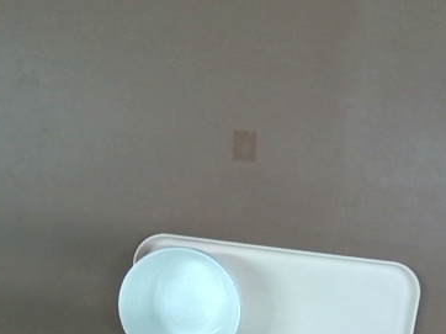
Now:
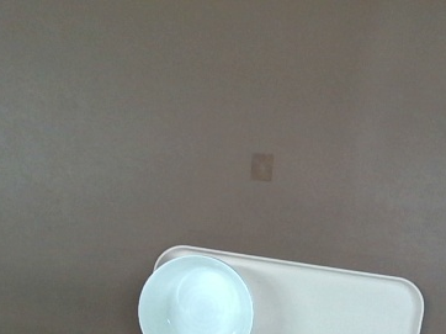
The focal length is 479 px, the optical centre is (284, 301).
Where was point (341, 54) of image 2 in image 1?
[328, 16]
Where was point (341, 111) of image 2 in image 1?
[329, 81]
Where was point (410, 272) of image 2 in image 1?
[405, 255]
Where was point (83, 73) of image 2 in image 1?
[41, 44]
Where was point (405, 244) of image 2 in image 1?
[400, 226]
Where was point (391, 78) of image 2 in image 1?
[383, 42]
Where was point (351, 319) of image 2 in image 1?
[344, 306]
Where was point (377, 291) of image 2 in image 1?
[371, 276]
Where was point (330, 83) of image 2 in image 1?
[317, 49]
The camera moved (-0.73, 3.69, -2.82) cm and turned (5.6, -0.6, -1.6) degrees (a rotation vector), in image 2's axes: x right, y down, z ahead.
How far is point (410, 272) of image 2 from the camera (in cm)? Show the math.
Match in image 1: (405, 255)
Lens distortion: small
Corrected for the turn = (405, 255) rotated by (-5.6, 0.6, 1.6) degrees = (410, 305)
Parallax in y = 305 - 272 = 33 px
Pixels from centre = 305 - 301 = 4 px
Depth = (focal length * move down - pixels from centre * move ahead) / parallax = (479 * 3.69 - 4 * (-2.82)) / 33 = (1767.51 - (-11.28)) / 33 = 1778.79 / 33 = 53.9 cm
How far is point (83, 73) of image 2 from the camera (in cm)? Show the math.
Match in image 1: (41, 44)
Lens distortion: small
Corrected for the turn = (41, 44) rotated by (-5.6, 0.6, 1.6) degrees = (64, 96)
Parallax in y = 96 - 73 = 23 px
Pixels from centre = 96 - 301 = -205 px
Depth = (focal length * move down - pixels from centre * move ahead) / parallax = (479 * 3.69 - (-205) * (-2.82)) / 23 = (1767.51 - 578.1) / 23 = 1189.41 / 23 = 51.7 cm
